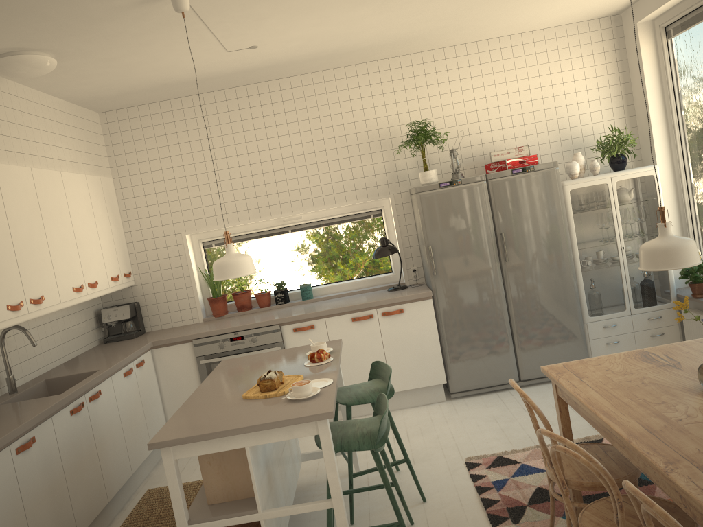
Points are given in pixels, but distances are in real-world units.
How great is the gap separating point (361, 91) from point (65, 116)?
2379 millimetres

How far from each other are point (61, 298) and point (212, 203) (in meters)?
1.65

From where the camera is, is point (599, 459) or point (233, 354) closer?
point (599, 459)

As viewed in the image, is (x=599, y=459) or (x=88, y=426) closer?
(x=599, y=459)

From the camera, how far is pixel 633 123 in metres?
5.26

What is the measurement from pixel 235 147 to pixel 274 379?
2.91 meters

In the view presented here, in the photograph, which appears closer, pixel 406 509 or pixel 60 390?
pixel 406 509

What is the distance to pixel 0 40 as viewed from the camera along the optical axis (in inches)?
128

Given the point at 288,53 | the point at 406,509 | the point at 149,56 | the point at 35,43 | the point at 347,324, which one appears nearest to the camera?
the point at 406,509

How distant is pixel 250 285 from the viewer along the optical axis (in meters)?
5.59

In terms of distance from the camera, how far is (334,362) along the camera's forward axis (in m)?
3.35

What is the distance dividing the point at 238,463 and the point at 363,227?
3.11 metres

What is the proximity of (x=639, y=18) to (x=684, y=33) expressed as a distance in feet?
1.33

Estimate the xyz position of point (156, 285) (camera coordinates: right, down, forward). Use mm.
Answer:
(-1737, 238, 5414)

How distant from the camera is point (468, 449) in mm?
3974

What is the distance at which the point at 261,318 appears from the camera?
499cm

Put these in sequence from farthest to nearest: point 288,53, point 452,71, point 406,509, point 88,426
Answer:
point 452,71
point 288,53
point 88,426
point 406,509

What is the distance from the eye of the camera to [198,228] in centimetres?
537

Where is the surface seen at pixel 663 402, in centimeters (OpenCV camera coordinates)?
(116, 53, 227)

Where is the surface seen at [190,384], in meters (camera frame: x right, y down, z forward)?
(-1.30, 1.01, 4.91)

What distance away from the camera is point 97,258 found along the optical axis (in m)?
4.74

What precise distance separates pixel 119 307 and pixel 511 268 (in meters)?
3.30

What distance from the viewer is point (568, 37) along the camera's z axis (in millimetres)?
5208
